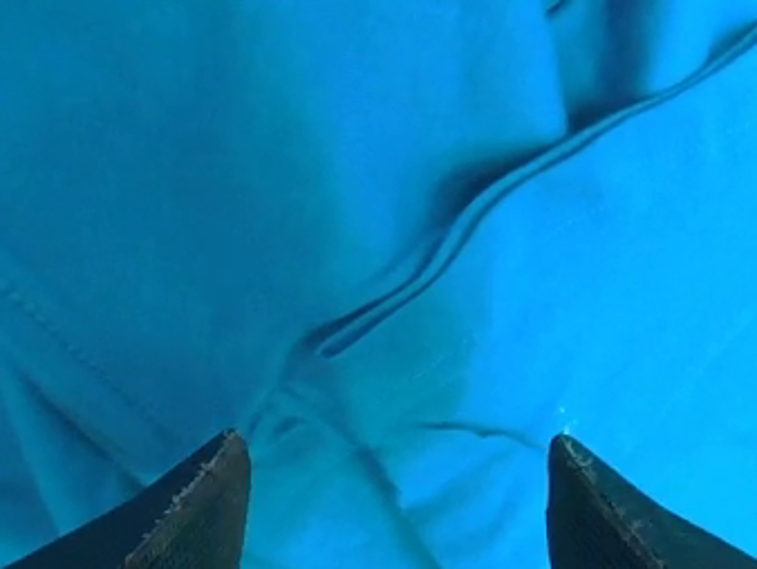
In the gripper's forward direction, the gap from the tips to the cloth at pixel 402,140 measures 4.2 cm.
